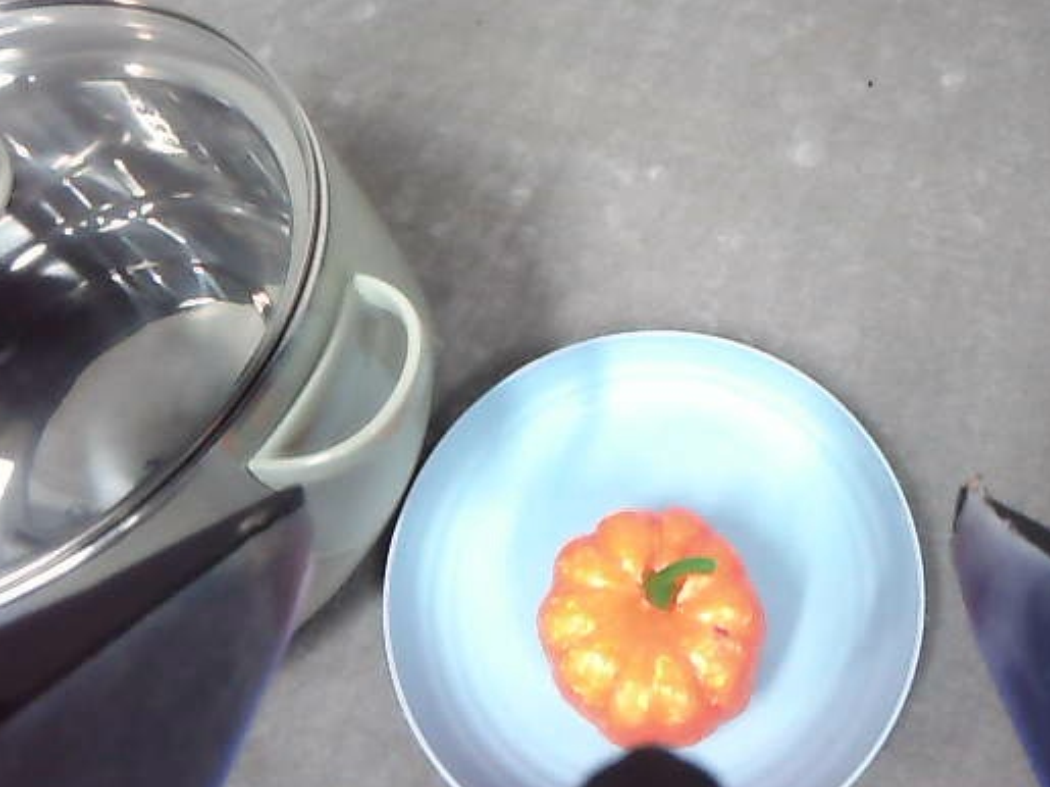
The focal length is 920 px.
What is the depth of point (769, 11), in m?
0.508
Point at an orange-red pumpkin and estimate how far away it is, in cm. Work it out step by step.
Location: (651, 633)
Edge pixels: (601, 517), (701, 736)
Size in the image = √((701 - 601)² + (736 - 517)²) = 241 px
Physical size ≈ 7.7 cm
Distance = focal length × physical size / size in the image = 920 × 7.7 / 241 = 29.4 cm
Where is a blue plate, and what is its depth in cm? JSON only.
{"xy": [781, 439], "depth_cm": 38.0}
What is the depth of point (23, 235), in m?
0.381
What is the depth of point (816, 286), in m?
0.420
